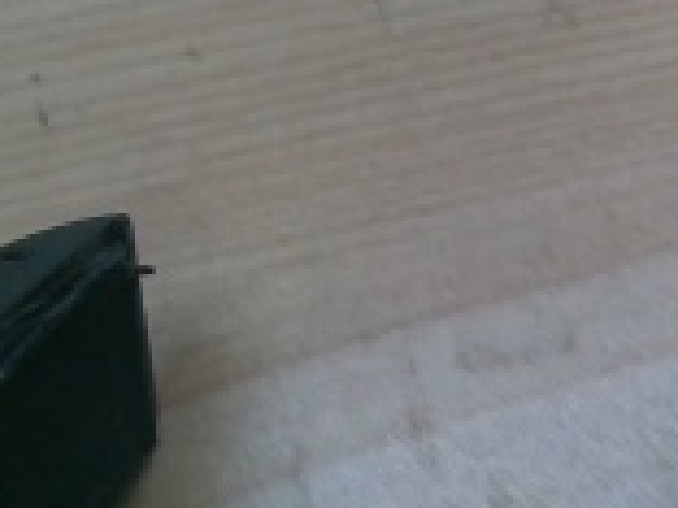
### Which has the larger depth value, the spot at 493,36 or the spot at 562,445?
spot at 493,36

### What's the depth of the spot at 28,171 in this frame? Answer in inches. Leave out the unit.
4.6

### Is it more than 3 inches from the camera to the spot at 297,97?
Yes

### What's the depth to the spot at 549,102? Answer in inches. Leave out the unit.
4.2

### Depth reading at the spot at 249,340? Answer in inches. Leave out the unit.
4.0

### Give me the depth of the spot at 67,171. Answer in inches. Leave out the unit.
4.5

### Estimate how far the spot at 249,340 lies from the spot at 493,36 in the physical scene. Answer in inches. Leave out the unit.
1.8

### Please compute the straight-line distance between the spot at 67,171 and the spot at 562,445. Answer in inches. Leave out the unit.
2.5

